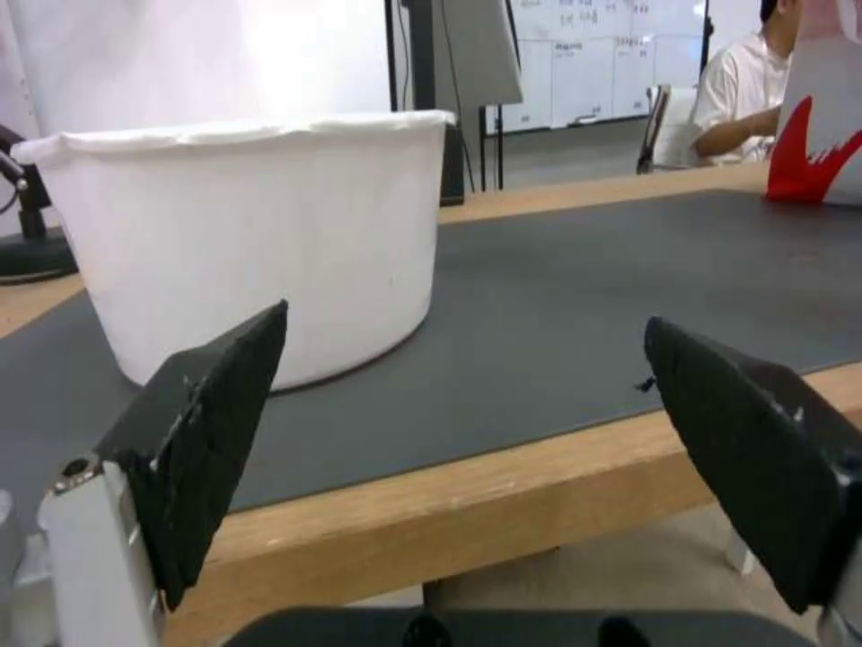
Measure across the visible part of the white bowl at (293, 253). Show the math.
Physical size ≈ 18.4 cm
Endpoints: (79, 266), (434, 245)
Size in the image = sqrt((434 - 79)^2 + (266 - 245)^2) = 356 px
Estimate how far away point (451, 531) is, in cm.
15.8
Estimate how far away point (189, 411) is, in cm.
8.0
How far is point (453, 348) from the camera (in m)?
0.262
